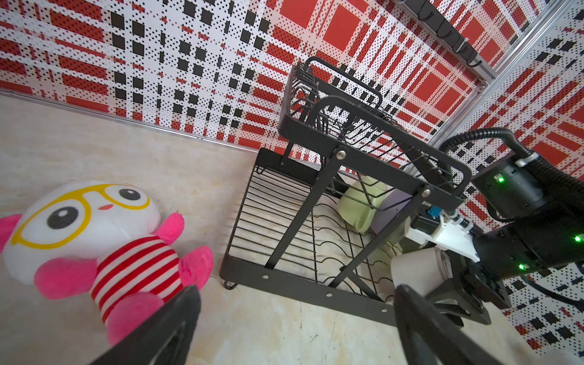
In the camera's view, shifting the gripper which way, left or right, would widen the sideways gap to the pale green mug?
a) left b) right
a
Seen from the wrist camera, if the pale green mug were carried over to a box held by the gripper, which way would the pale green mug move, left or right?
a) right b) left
b
